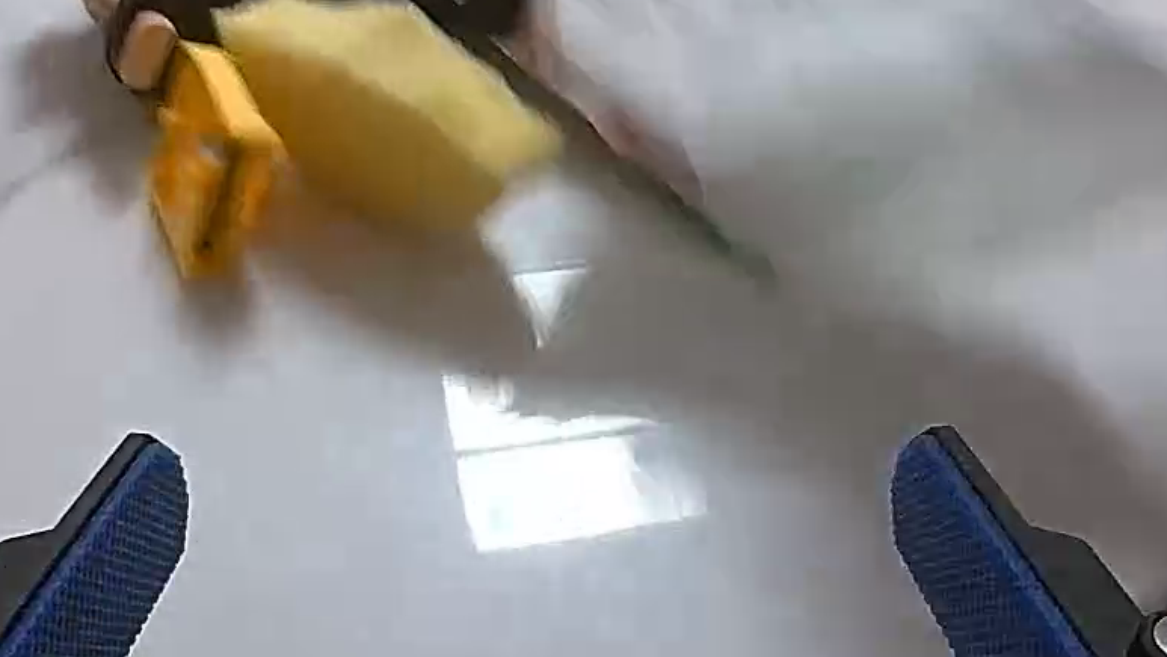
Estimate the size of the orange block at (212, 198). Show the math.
Real span ≈ 4.9 cm
Edges: (202, 279), (231, 59)
Span in pixels = √((231 - 202)² + (279 - 59)²) = 222 px
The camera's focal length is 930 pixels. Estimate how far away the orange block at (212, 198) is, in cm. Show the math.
Depth = focal length · real span / span in pixels = 930 · 4.9 / 222 = 20.5 cm
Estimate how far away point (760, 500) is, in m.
0.16
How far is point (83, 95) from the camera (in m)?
0.24
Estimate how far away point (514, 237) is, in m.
0.21
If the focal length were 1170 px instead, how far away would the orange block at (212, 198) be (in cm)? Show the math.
Depth = focal length · real span / span in pixels = 1170 · 4.9 / 222 = 25.8 cm
